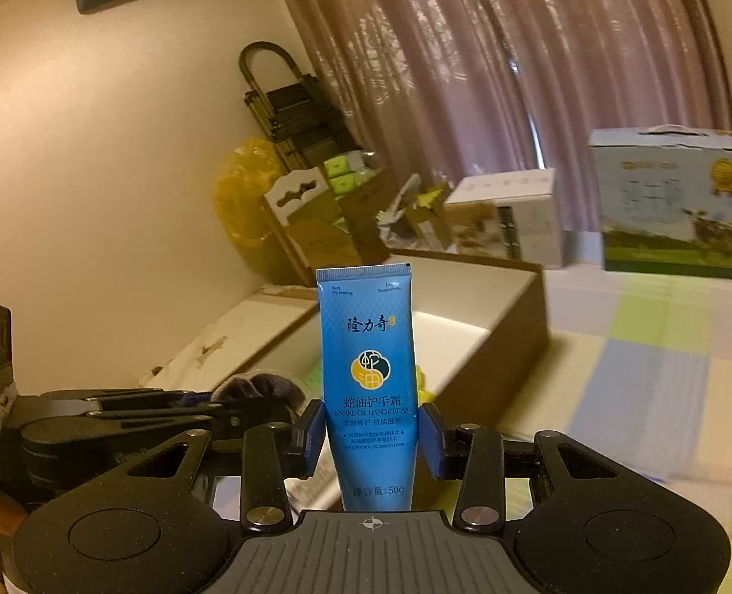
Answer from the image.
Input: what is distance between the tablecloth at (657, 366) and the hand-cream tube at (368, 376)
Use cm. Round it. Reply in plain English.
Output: distance from the tablecloth at (657, 366) to the hand-cream tube at (368, 376) is roughly 38 cm
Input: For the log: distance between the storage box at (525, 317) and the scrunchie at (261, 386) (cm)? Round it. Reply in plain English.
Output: The distance separating the storage box at (525, 317) and the scrunchie at (261, 386) is roughly 27 cm.
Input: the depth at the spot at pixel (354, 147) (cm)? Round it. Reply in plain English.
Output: The spot at pixel (354, 147) has a depth from the camera of 195 cm.
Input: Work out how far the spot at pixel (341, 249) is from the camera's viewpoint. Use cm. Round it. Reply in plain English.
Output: The z-distance from the camera to the spot at pixel (341, 249) is 128 cm.
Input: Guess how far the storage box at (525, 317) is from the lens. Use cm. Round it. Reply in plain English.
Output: Along the camera's viewing axis, the storage box at (525, 317) is 35 cm out.
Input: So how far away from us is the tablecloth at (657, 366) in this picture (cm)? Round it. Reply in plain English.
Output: The tablecloth at (657, 366) has a depth from the camera of 31 cm.
